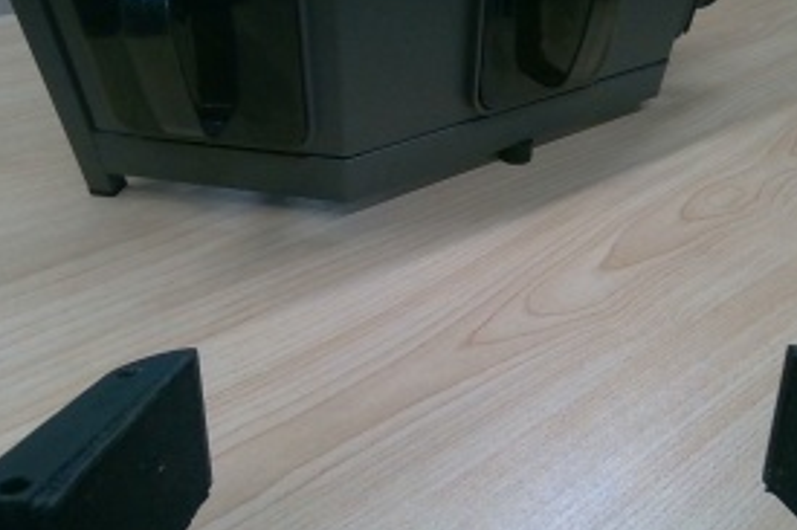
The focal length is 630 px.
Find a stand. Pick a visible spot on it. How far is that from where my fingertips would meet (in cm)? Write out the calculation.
Where the fingertips would meet: pixel (471, 378), depth ≈ 11.4 cm
Stand: pixel (357, 76), depth ≈ 21.8 cm
Ahead = object depth − fingertip depth = 21.8 − 11.4 = 10.4 cm
Right of the fingertips ≈ -3.0 cm
Down from the fingertips ≈ -9.8 cm
Total distance = √(ahead² + right² + down²) = √(10.4² + (-3.0)² + (-9.8)²) = 14.6 cm
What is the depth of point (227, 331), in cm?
21.3
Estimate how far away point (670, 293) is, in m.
0.231
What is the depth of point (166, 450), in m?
0.081
